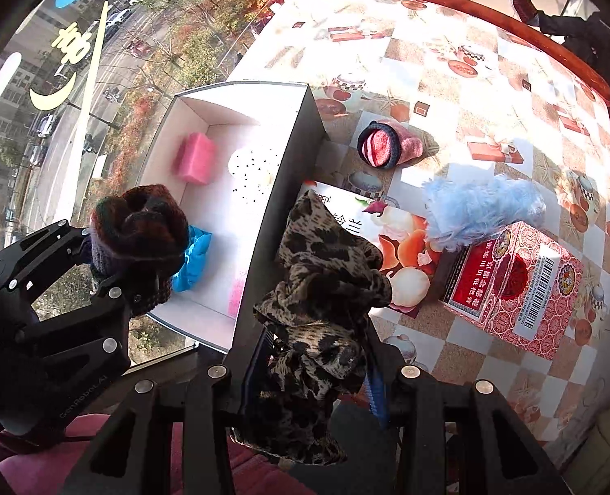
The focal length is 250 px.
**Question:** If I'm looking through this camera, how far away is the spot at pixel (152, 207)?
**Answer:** ~11.0 centimeters.

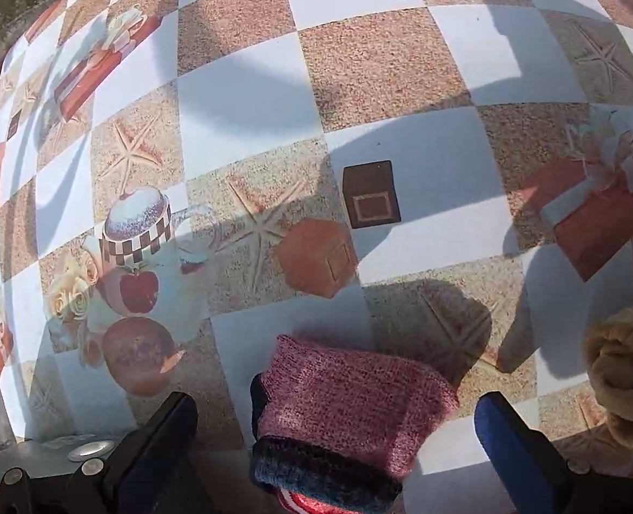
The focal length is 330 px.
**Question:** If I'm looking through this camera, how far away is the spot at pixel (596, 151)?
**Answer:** ~10.6 centimeters.

